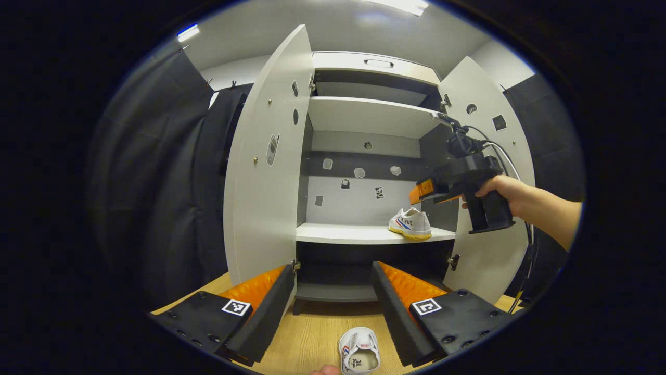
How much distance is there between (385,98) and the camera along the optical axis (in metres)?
0.614

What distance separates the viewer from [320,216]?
681 millimetres

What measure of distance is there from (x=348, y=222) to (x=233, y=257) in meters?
0.576

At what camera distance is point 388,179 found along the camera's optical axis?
681mm

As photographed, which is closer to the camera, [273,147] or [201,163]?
[273,147]

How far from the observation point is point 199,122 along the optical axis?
0.686 m

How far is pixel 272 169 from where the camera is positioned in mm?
238

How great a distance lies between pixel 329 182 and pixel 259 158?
1.627ft

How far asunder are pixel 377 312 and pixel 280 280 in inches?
20.75

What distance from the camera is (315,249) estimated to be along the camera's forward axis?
2.138ft

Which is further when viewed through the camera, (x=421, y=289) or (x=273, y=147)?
(x=273, y=147)

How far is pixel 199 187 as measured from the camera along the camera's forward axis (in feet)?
2.287

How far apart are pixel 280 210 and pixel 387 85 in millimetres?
644

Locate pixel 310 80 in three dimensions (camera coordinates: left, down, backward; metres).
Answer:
(0.071, -0.402, -0.421)

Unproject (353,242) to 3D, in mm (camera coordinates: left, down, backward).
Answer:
(-51, 147, -393)

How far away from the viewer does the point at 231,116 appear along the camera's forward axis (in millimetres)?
842

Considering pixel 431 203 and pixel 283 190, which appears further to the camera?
pixel 431 203
